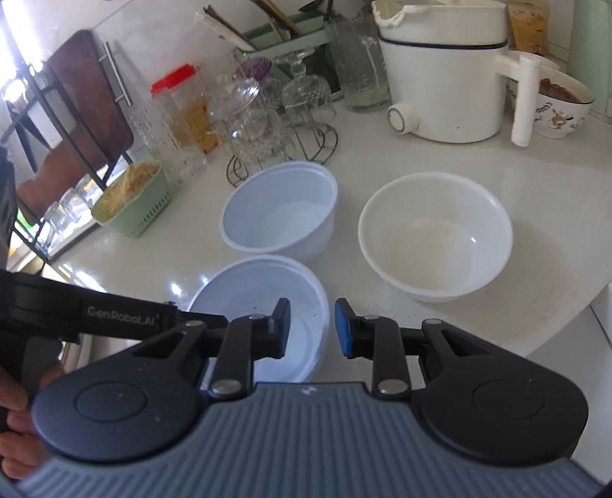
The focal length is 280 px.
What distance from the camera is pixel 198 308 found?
0.682 ft

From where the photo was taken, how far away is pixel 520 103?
0.718 ft

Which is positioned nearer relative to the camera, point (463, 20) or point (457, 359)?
point (457, 359)

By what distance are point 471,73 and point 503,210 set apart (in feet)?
0.54

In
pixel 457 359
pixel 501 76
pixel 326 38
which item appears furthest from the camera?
pixel 326 38

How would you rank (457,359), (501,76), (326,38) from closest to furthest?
(457,359)
(501,76)
(326,38)

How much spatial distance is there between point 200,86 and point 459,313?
49.9 cm

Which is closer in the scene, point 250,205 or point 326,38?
point 250,205

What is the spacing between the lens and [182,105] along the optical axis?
0.40 m

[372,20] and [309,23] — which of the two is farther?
[309,23]

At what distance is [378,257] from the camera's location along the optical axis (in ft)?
0.69

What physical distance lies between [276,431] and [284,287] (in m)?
0.17

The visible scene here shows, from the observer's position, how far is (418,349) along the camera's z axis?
8.4 centimetres

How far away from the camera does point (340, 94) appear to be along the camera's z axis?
46.2cm

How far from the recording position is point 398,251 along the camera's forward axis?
9.36 inches

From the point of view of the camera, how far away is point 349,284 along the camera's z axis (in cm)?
23.5

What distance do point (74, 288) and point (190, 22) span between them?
0.53 meters

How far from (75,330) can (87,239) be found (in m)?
0.51

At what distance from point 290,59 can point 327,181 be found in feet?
0.62

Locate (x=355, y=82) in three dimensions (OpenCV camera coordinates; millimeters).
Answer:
(71, -235, 387)

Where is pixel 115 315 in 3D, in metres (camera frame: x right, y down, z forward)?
(-0.085, 0.035, 0.098)

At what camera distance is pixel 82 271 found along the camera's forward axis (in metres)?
0.38

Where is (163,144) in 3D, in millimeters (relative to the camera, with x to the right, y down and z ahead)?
(-231, -144, 388)
